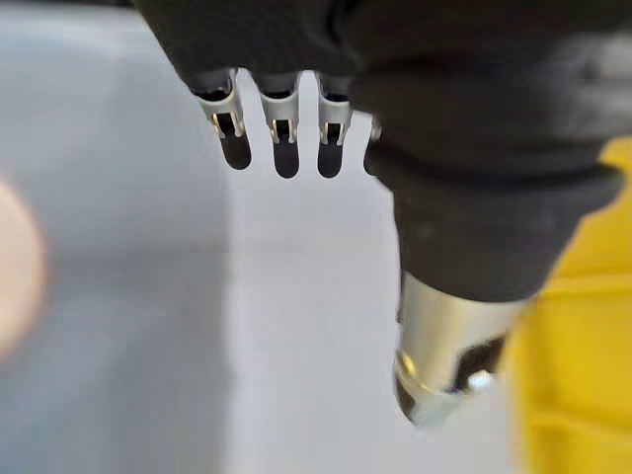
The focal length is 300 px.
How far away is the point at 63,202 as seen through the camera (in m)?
0.482

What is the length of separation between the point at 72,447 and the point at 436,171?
590 millimetres

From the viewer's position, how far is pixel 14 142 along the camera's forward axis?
1.560ft

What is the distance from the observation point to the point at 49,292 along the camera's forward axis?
446 millimetres

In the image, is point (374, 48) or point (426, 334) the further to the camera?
point (426, 334)

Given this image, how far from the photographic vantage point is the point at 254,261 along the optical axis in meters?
0.571

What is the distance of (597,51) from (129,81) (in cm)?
71.9

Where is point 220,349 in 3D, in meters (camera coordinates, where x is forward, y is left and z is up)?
(0.513, 0.177, -0.179)

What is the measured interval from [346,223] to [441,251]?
0.575 metres

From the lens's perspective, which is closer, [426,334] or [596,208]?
[596,208]

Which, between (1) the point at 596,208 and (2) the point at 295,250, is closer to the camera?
(1) the point at 596,208

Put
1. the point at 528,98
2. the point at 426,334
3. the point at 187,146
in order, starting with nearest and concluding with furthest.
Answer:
the point at 528,98 → the point at 426,334 → the point at 187,146

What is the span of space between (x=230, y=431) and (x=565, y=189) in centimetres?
56.5

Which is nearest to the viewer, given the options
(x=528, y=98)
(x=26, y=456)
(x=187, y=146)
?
(x=528, y=98)

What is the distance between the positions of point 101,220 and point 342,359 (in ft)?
1.614

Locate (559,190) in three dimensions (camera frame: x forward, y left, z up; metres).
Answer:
(0.071, -0.056, 0.013)

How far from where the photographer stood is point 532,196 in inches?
2.83

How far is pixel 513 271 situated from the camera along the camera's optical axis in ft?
0.306

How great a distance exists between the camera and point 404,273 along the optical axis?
0.160m

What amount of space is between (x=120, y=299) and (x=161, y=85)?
1.364 feet

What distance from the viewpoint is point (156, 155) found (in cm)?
55.5

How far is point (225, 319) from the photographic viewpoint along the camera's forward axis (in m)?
0.527

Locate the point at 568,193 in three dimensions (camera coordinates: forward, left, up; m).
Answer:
(0.072, -0.058, 0.012)
